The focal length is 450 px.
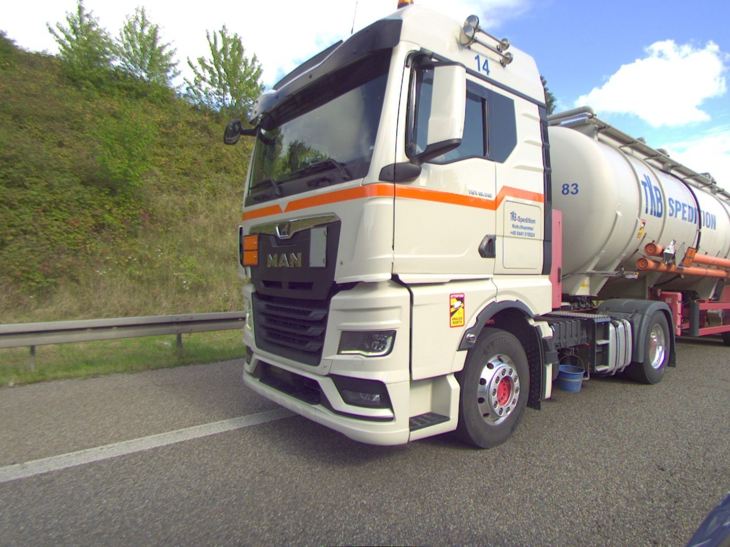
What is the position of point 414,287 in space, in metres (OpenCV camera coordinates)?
(0.36, 0.09, 3.25)

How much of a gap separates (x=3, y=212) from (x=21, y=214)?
1.22 ft

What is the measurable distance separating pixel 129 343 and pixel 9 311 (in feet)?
7.87

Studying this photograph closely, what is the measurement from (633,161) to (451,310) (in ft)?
14.8

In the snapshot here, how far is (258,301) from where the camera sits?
4.48 metres

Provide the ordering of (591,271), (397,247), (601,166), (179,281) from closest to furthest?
1. (397,247)
2. (601,166)
3. (591,271)
4. (179,281)

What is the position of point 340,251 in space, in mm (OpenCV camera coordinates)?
(-180, -154, 3358)

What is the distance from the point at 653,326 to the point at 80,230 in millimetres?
12492

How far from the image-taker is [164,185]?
635 inches

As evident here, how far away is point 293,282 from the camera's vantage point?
12.8ft

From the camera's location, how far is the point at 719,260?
7.77m

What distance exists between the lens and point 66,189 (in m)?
12.1

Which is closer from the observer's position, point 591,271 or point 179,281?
point 591,271

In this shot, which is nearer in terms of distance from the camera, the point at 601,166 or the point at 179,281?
the point at 601,166

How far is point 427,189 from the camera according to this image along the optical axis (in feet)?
10.7

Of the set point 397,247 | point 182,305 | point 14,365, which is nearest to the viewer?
point 397,247

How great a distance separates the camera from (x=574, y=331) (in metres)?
4.94

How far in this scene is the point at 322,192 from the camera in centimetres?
354

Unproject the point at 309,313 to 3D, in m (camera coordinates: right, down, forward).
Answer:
(-0.46, 0.32, 3.76)

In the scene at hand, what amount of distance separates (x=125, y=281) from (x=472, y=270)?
403 inches

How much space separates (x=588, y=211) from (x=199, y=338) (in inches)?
323

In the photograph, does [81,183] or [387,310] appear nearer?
[387,310]

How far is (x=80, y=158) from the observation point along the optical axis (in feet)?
47.5
